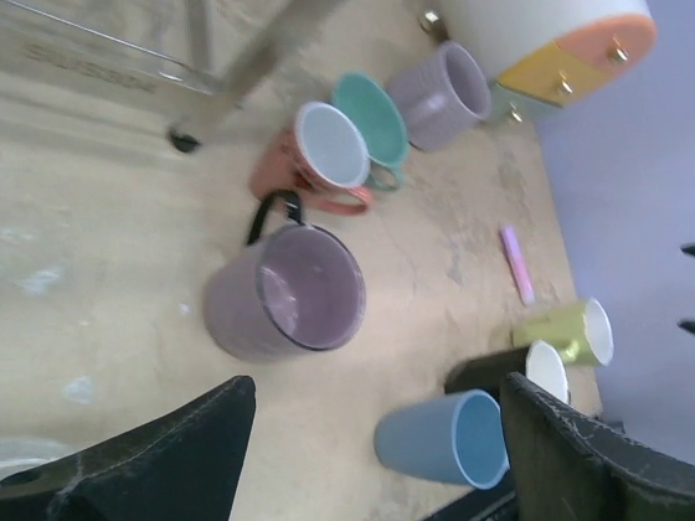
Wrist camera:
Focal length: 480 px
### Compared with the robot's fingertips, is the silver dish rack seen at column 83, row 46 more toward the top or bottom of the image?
top

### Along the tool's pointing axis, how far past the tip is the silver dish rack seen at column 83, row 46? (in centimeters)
21.7 cm

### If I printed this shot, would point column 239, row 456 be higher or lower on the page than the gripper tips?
lower

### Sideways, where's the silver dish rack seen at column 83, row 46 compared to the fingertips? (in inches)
7.0 in left

